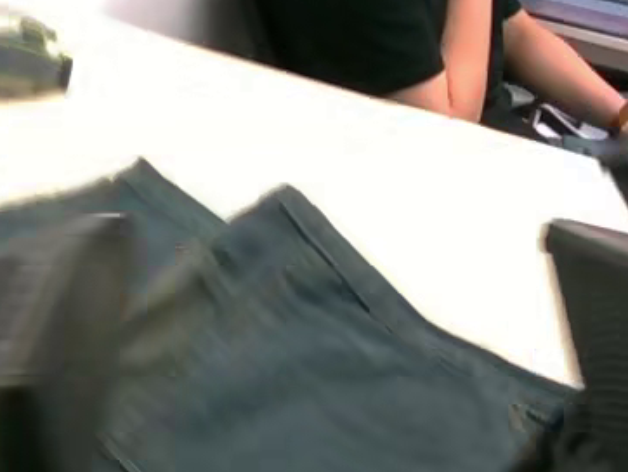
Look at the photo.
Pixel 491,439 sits 31.7 cm from the camera.
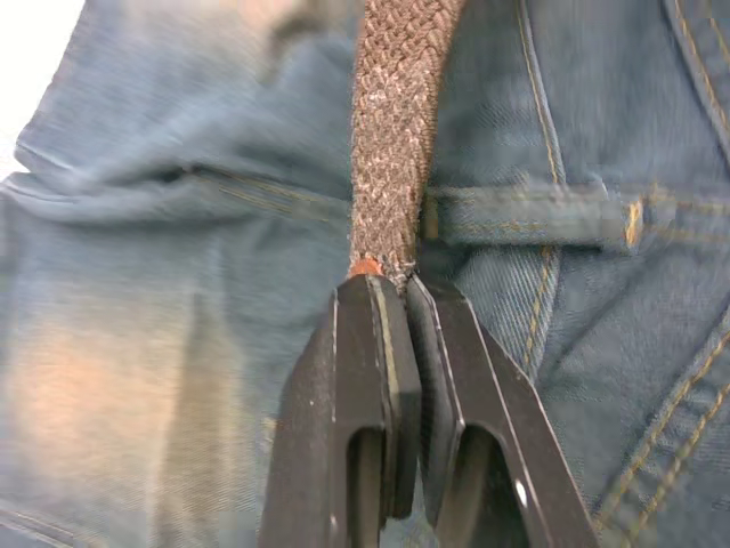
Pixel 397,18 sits 10.5 cm from the camera.
